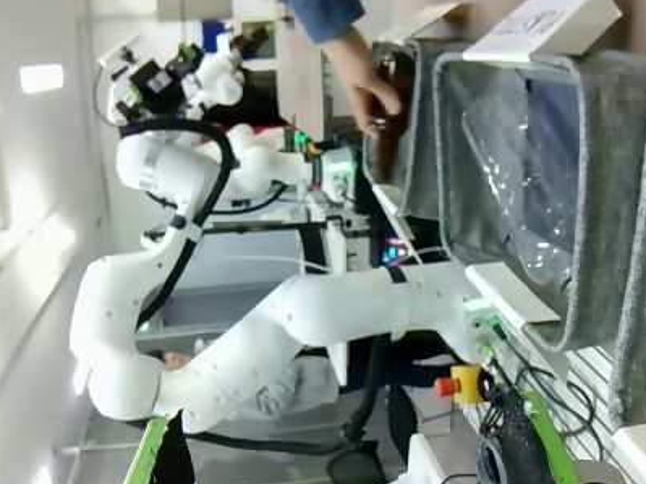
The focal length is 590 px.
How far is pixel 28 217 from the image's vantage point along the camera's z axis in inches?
140.31

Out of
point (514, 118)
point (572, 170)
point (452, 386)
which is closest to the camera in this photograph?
point (572, 170)

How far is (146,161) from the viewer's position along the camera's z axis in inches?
35.56

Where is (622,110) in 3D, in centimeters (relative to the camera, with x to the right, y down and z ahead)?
(20.2, -9.1, 35.7)

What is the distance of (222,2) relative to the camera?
5.693m

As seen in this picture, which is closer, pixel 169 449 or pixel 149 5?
pixel 169 449

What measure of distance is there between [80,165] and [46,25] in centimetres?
127.2

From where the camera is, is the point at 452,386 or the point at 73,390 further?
the point at 73,390

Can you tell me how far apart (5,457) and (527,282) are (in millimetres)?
3194

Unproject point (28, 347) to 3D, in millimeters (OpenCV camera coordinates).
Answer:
(-1891, 652, 3408)

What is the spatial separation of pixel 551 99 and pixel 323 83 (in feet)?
4.941

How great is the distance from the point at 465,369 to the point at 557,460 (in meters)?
1.026

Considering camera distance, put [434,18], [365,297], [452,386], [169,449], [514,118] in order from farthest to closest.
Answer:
1. [452,386]
2. [365,297]
3. [434,18]
4. [514,118]
5. [169,449]

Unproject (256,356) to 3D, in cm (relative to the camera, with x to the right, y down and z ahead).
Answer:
(-10.2, 17.6, 88.8)

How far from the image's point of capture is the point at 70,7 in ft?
15.560

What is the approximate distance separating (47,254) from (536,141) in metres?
3.850

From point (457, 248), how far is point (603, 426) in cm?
34.1

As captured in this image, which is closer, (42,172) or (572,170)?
(572,170)

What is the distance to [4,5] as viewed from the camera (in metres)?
3.301

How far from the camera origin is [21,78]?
3.589 metres

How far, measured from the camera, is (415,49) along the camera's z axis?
0.701 metres

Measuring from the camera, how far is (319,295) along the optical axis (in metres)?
0.905

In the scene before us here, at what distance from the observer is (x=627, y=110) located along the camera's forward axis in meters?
0.358
